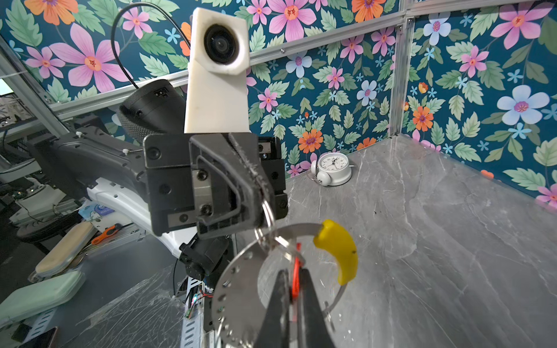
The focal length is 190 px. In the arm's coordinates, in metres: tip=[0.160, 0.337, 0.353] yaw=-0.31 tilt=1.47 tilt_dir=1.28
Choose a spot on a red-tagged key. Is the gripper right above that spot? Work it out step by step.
Red-tagged key: at (296, 277)
Where the gripper would land: (289, 279)
Error right in the picture ~ 0.005 m
Error up in the picture ~ -0.007 m
Picture right, in the arm's axes = (cos(yaw), sin(yaw)) = (cos(-0.31), sin(-0.31)) = (0.952, -0.305)
Picture up, in the arm's axes = (-sin(yaw), cos(yaw)) = (0.305, 0.952)
Move = error right * picture right + error up * picture up = 0.005 * (0.952, -0.305) + (-0.007) * (0.305, 0.952) = (0.003, -0.008) m
Goal = tip + move = (0.160, 0.337) + (0.003, -0.008) = (0.163, 0.329) m
Length of the move = sqrt(0.003**2 + (-0.008)**2) = 0.009 m
Lined up (within 0.02 m)? 0.009 < 0.02, so yes
